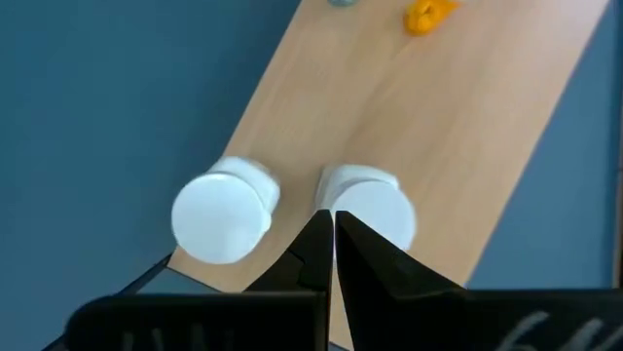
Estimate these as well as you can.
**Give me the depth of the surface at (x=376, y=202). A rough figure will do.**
5 in.

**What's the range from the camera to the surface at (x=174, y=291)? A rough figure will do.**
10 in.

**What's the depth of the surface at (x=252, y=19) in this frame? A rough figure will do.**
10 in.

